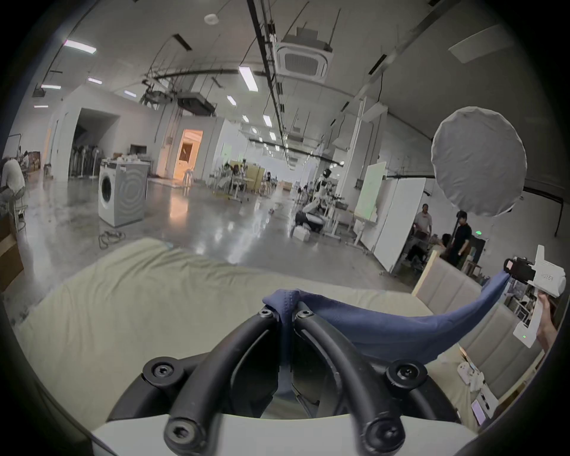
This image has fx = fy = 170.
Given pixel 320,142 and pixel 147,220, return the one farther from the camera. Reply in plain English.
It would be pixel 320,142.
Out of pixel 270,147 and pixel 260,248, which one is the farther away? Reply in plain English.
Pixel 270,147, it's more distant.
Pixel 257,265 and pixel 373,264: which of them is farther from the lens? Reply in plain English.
Looks like pixel 373,264.
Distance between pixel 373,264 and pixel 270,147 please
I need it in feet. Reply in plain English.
That's roughly 20.2 ft.
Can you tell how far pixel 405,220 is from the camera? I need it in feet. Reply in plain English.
Its depth is about 8.0 ft.
